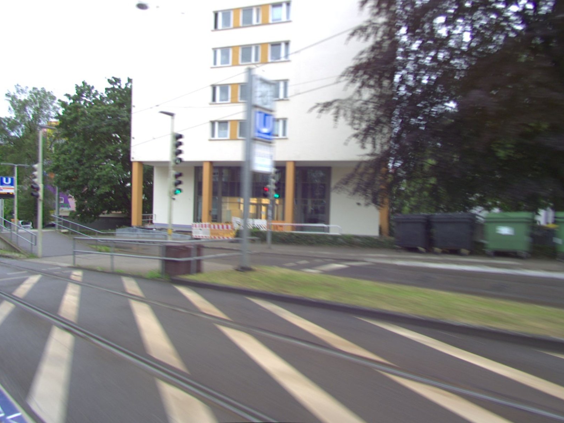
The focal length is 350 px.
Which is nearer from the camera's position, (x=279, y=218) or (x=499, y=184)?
(x=499, y=184)

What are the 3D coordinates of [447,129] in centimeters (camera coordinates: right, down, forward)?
(650, -313, 1414)

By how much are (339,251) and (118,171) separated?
25653 millimetres

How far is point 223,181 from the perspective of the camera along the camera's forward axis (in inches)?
1166

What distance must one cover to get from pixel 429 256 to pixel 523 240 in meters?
2.75

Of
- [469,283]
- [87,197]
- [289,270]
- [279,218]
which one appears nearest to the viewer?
[469,283]

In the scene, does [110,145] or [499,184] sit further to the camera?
[110,145]

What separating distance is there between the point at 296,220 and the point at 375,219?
599 centimetres

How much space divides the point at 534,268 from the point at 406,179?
613 centimetres

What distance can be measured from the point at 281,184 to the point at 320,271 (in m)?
18.5

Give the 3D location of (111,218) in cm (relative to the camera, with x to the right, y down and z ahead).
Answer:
(-2326, 95, 4698)

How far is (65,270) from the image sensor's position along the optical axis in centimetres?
1060

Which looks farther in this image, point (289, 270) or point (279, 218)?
point (279, 218)

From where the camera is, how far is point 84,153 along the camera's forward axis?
35.2 m

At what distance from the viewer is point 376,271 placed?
33.8 feet

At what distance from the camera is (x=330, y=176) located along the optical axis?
27198mm

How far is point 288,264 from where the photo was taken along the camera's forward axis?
477 inches

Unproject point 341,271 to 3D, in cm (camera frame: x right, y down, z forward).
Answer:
(172, 169, 1036)

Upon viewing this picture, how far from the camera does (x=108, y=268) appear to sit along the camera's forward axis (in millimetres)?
11225

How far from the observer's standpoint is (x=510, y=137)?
12.1 m

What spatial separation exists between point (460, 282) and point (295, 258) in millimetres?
6978

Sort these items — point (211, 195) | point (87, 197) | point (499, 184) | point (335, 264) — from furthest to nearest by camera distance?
1. point (87, 197)
2. point (211, 195)
3. point (499, 184)
4. point (335, 264)

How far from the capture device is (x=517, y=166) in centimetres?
1346
